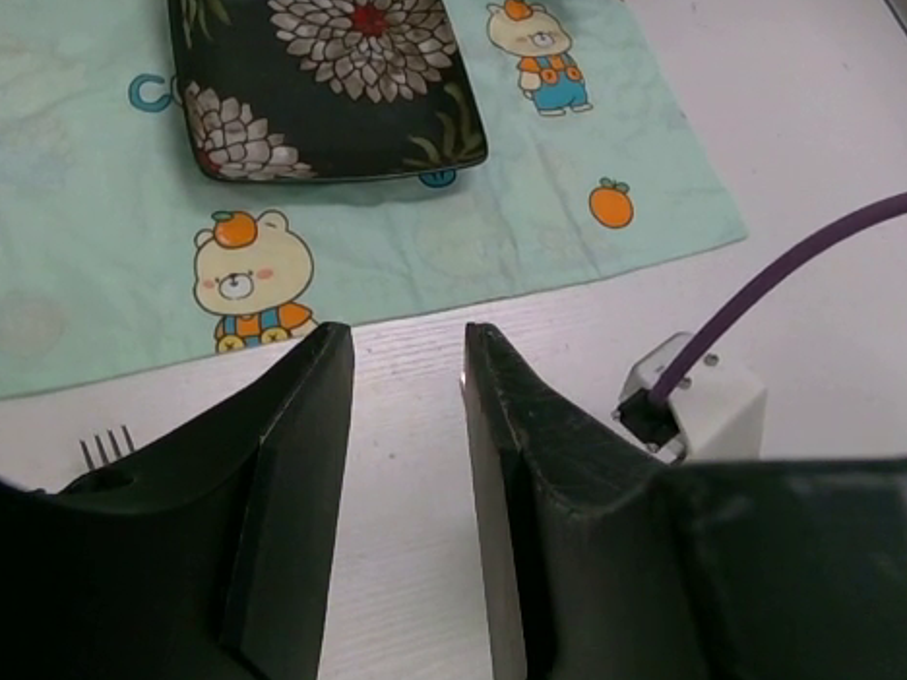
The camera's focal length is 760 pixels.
1. Someone directly behind the camera, looking where it looks, wants to face the placemat at column 51, row 247. Should they turn right or left?
left
2. Would you need to add to the placemat at column 51, row 247's x-coordinate to reach the centre's x?
yes
